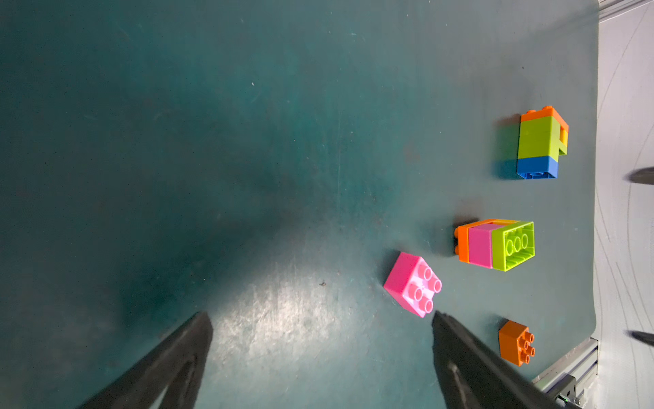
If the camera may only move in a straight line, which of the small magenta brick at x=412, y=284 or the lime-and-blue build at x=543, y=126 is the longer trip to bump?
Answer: The lime-and-blue build
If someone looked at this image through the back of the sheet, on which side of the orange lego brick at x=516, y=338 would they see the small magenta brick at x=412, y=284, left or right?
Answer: Right
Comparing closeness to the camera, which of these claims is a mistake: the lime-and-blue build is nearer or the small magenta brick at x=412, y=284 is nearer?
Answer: The lime-and-blue build is nearer
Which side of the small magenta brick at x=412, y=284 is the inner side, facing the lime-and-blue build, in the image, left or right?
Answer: Right
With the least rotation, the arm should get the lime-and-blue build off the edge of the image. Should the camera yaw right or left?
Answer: Left
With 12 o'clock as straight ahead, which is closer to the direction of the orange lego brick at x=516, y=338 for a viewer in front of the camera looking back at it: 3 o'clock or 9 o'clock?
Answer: 9 o'clock
